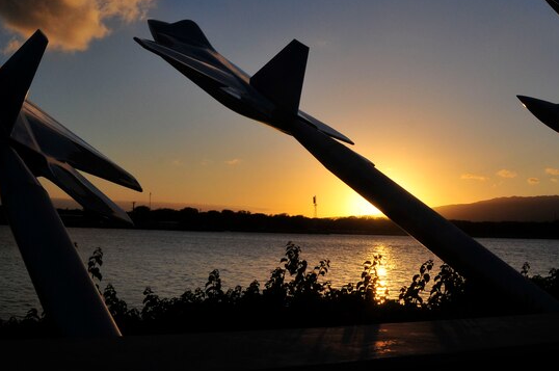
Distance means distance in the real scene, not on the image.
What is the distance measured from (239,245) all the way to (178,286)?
52811mm

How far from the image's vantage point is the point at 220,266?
107 feet

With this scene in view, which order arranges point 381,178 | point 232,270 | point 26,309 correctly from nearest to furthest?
point 381,178 → point 26,309 → point 232,270

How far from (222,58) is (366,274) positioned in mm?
3866

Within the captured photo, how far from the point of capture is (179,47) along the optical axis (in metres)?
8.94

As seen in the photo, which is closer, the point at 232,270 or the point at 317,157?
the point at 317,157

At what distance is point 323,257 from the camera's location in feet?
176

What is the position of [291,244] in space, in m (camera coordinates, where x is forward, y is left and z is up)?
(9.41, -0.18, -0.89)

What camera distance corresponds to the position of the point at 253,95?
791 centimetres

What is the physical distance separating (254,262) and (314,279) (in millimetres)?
28552

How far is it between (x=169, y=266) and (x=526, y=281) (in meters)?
24.1

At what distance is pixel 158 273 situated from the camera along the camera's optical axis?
25.3 metres

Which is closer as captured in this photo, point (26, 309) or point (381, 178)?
point (381, 178)

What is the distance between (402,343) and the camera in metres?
2.92

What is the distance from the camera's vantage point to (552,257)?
5683cm

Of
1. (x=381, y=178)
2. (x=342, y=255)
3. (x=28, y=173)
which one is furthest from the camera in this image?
(x=342, y=255)

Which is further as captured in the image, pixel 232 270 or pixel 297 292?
pixel 232 270

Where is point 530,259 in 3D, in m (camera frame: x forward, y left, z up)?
(52.76, -21.45, -6.31)

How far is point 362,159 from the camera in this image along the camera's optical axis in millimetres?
7749

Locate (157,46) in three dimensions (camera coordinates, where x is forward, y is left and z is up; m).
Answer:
(7.78, 1.53, 1.75)

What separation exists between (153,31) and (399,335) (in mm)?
7463

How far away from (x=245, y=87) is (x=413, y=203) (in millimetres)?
2619

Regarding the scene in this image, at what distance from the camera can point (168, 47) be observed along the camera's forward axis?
8615 mm
